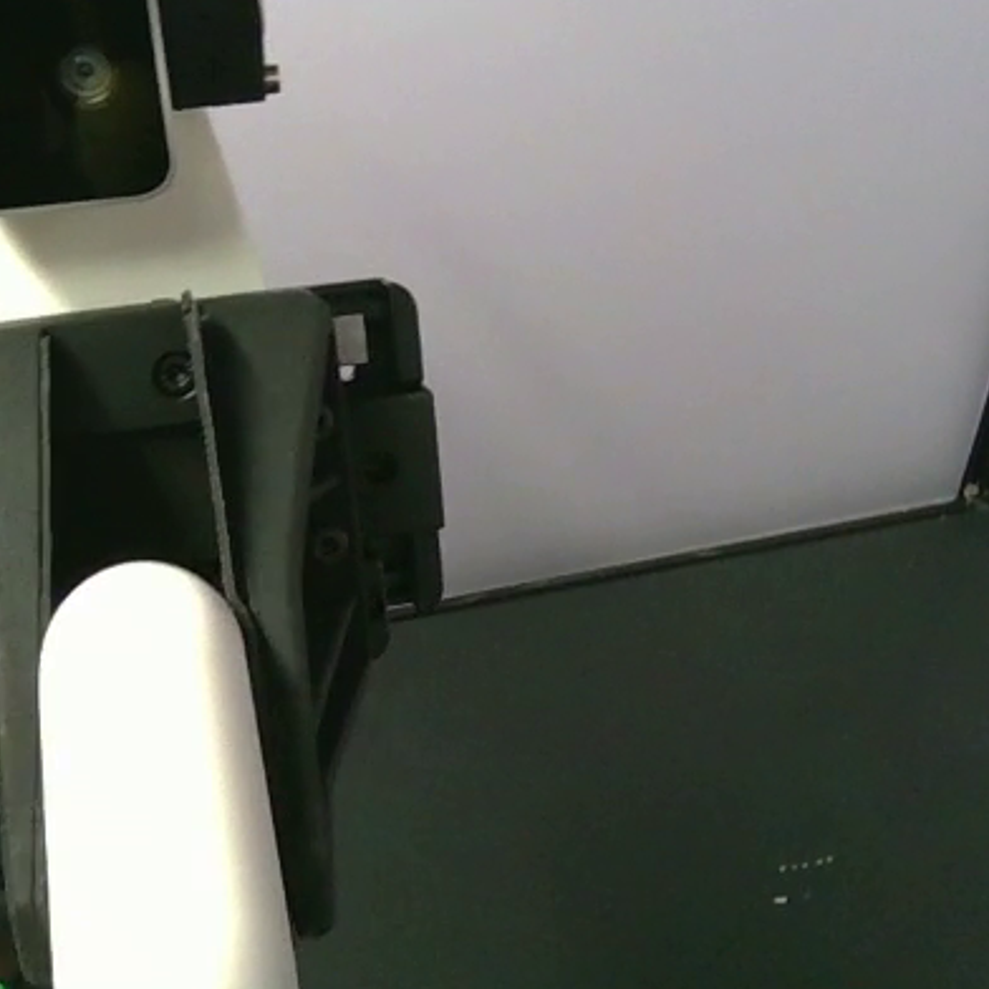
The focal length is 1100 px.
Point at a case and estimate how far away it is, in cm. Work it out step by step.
Position in the image: (165, 841)
Edge pixels: (45, 838), (274, 823)
Size in pixels = √((274 − 45)² + (838 − 823)²) = 229 px
Physical size ≈ 2.4 cm
Distance from the camera = focal length × physical size / size in pixels = 1100 × 2.4 / 229 = 11.5 cm
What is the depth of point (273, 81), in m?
0.18
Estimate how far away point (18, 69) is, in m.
0.16
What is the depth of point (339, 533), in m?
0.18
